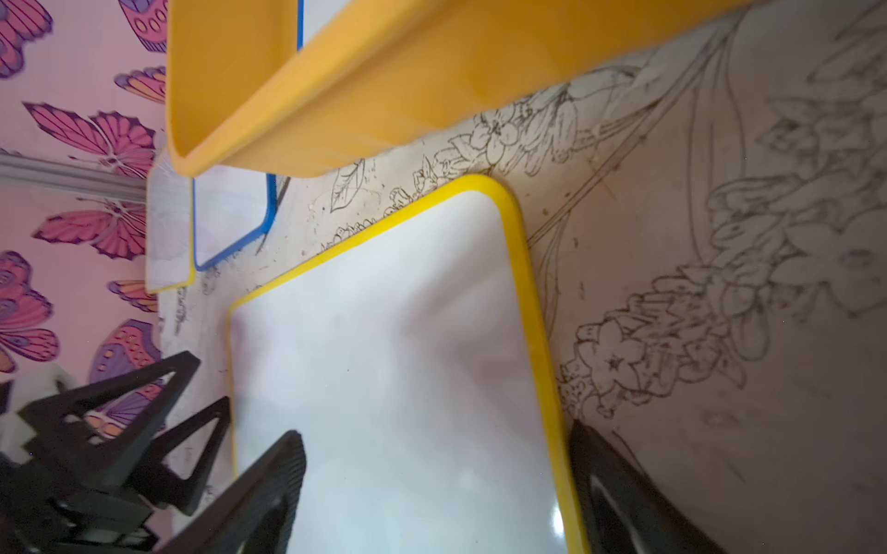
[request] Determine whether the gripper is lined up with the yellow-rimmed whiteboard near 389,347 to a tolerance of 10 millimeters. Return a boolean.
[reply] false
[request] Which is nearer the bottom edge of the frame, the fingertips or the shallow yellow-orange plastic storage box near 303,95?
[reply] The fingertips are nearer the bottom of the frame than the shallow yellow-orange plastic storage box near 303,95.
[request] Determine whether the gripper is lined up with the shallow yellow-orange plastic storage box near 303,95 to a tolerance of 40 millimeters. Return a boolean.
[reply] false
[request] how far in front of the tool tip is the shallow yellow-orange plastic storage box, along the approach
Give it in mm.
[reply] Estimated 20 millimeters.
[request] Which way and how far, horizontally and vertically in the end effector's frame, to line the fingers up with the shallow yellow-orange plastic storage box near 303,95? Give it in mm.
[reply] You'd move 32 millimeters to the left and 90 millimeters up.
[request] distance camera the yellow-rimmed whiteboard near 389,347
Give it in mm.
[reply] Close to 155 millimeters.
